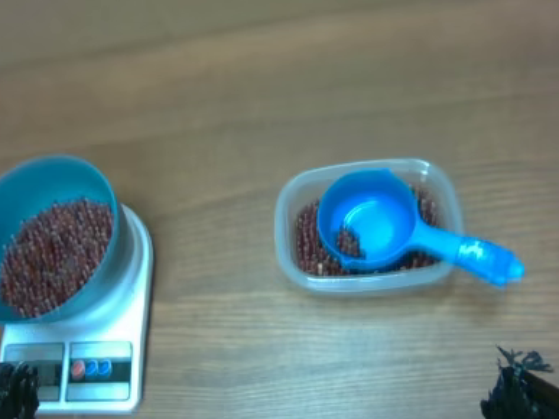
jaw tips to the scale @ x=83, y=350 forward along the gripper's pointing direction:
293 mm
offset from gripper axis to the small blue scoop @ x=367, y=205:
96 mm to the right and 108 mm down
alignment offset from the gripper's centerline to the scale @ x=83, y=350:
184 mm to the left and 241 mm down
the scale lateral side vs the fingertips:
left
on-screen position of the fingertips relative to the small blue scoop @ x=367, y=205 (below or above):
below
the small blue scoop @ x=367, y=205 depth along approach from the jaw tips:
348 mm
